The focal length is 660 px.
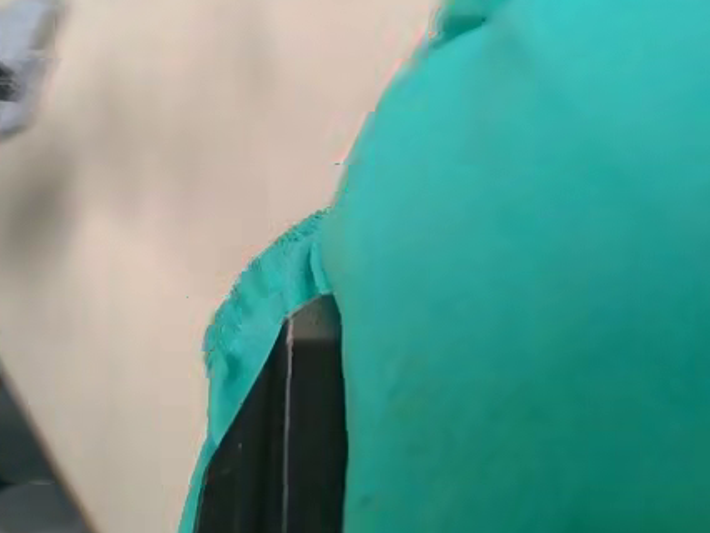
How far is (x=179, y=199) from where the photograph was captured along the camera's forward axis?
37.9 cm

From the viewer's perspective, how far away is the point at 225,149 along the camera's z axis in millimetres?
372

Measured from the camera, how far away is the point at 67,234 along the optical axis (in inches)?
16.83

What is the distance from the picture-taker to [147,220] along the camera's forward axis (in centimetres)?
38.8

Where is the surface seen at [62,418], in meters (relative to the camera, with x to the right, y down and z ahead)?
(-0.175, 0.091, 0.383)

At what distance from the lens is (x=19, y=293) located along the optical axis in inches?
17.12

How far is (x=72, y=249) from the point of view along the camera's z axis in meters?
0.419

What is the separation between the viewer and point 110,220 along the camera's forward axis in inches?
16.04

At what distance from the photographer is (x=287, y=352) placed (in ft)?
0.239

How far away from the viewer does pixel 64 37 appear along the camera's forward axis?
513 mm

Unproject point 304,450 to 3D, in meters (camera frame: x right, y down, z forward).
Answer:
(-0.005, 0.018, 0.064)

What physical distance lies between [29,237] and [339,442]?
1.470 feet

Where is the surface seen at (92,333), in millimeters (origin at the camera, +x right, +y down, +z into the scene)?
(-158, 41, 385)
